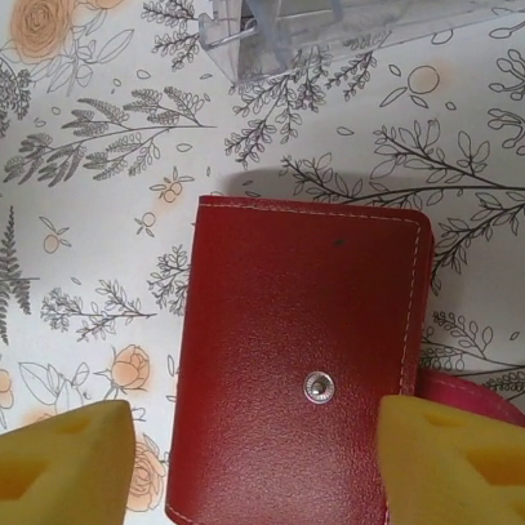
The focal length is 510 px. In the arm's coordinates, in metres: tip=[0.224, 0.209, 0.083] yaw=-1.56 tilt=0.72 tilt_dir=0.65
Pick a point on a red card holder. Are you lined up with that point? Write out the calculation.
Red card holder: pixel (305, 288)
Where the gripper would land if it went straight down: (338, 377)
Error right in the picture ~ -0.009 m
Error up in the picture ~ 0.024 m
Picture right, in the arm's axes = (cos(yaw), sin(yaw)) = (cos(-1.56), sin(-1.56)) = (0.011, -1.000)
Picture up, in the arm's axes = (-sin(yaw), cos(yaw)) = (1.000, 0.011)
Move = error right * picture right + error up * picture up = -0.009 * (0.011, -1.000) + 0.024 * (1.000, 0.011) = (0.024, 0.009) m
Goal = tip + move = (0.224, 0.209) + (0.024, 0.009) = (0.248, 0.218) m
Length of the move = sqrt(0.024**2 + 0.009**2) = 0.026 m
Lined up (within 0.02 m)? 0.026 >= 0.02, so no
